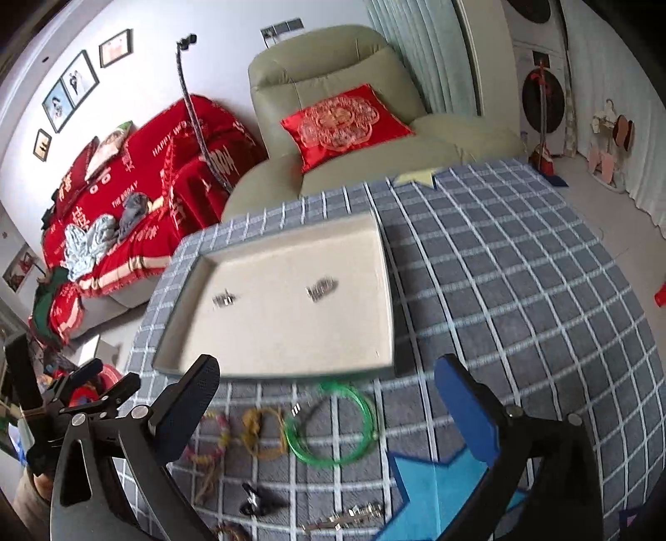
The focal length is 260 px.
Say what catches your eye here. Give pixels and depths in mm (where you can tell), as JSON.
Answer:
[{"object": "blue star cutout", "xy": [441, 495]}, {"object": "pink-yellow bracelet", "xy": [212, 441]}, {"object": "black clip", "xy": [258, 502]}, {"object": "green bangle", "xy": [333, 429]}, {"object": "silver chain", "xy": [349, 516]}, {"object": "cream tray", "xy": [182, 328], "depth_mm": 323}]

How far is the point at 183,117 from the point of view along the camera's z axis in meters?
1.09

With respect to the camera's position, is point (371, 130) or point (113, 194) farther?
point (113, 194)

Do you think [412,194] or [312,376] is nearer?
[312,376]

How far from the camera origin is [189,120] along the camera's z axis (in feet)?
3.62

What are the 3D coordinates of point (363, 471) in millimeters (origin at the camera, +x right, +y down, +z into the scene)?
(29, 148, 162)

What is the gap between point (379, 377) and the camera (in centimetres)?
20.0

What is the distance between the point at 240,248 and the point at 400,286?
9.64 inches

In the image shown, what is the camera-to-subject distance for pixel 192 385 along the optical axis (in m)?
0.08

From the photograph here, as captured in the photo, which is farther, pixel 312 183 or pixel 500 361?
pixel 312 183

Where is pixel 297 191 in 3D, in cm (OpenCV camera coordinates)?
(-8.1, -26.7, 70.3)

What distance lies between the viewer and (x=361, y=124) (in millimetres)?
765

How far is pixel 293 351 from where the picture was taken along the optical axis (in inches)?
9.97

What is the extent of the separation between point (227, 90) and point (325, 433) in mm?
1789

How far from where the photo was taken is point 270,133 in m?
1.02

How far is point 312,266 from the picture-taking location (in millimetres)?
327

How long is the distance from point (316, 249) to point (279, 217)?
0.467 feet

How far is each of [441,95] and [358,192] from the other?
36.97 inches
